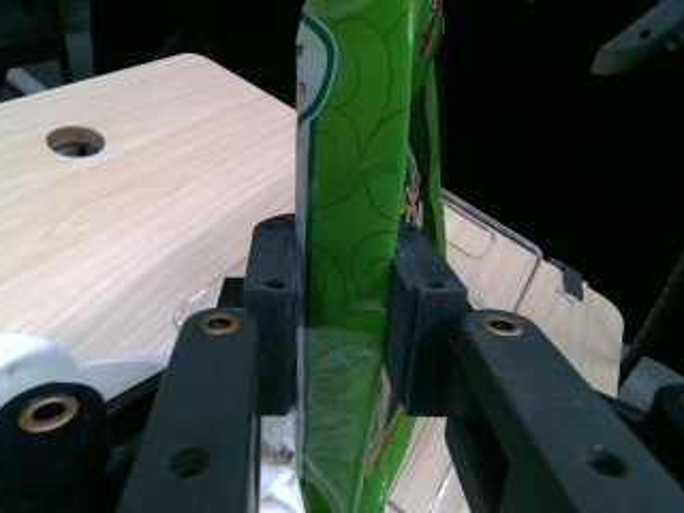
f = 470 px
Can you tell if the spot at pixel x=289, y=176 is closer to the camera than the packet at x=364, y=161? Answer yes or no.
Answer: No.
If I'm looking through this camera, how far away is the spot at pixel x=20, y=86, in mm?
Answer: ~1373 mm.
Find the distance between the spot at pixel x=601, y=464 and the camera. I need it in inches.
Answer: ~2.1 in.
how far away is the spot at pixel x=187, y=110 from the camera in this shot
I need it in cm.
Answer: ~50.1 cm.
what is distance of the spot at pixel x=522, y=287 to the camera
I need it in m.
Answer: ~0.479 m.
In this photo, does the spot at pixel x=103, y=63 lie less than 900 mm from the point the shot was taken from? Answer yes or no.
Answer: No.
